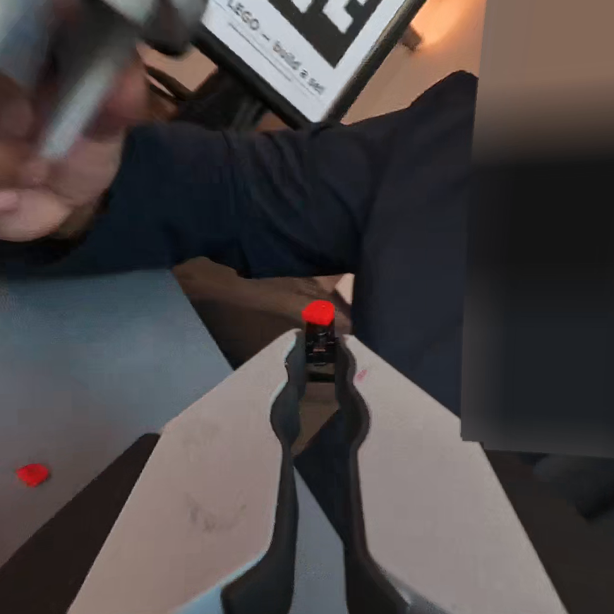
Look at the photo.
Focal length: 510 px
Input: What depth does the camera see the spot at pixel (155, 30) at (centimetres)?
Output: 12.4 cm.
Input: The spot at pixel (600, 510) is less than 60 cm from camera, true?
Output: Yes.
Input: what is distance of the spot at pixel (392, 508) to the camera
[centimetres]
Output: 7.5 cm.
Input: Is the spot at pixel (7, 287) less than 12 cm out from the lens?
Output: No.
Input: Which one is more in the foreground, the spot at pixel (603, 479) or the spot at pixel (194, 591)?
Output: The spot at pixel (194, 591).
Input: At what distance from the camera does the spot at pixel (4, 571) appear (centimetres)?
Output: 6.7 cm.
